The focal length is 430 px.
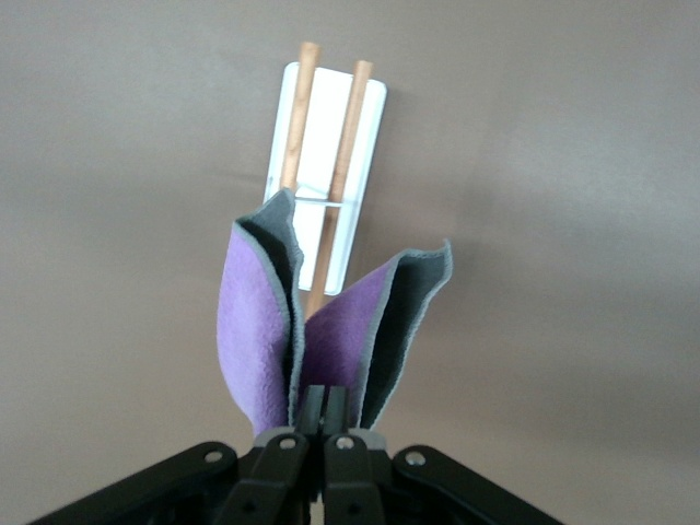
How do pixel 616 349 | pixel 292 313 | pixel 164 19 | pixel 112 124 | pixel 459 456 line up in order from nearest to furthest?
1. pixel 292 313
2. pixel 164 19
3. pixel 112 124
4. pixel 616 349
5. pixel 459 456

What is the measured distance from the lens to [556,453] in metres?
0.576

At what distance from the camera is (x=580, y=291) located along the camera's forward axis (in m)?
0.512

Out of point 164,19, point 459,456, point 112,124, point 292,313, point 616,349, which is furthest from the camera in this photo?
point 459,456

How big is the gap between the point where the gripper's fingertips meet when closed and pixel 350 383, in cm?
4.2

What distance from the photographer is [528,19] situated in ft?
1.415

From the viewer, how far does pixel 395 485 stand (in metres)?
0.108

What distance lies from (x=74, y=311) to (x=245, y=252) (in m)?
0.417

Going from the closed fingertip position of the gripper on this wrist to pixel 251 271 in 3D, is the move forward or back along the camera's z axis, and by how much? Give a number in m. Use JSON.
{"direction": "forward", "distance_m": 0.056}

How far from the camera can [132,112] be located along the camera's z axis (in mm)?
456

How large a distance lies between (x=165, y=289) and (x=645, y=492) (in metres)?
0.708

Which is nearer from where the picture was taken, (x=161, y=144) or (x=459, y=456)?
(x=161, y=144)

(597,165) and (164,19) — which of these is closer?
(164,19)

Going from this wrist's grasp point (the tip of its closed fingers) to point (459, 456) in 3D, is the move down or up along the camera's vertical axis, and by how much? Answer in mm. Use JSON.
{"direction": "down", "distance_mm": 197}

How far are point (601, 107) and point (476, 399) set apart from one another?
0.375m

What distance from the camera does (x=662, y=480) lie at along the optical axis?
0.589 m

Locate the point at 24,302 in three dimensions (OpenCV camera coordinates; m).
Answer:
(-0.404, 0.043, 0.516)

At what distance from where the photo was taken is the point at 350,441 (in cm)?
12.0

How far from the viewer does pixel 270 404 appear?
0.211 m

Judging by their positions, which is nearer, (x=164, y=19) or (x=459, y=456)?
(x=164, y=19)

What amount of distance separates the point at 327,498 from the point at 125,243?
49.0 cm

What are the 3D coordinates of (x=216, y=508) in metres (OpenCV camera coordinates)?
(-0.036, 0.062, 0.109)

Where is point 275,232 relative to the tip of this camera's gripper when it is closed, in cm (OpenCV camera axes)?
(-3.2, -8.1, 6.4)

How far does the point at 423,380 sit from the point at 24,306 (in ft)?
1.659

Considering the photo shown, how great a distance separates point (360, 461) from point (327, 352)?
0.115 metres

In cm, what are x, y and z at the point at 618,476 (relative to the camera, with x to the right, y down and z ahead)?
(37.0, 29.2, 58.7)

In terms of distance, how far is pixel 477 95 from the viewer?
452mm
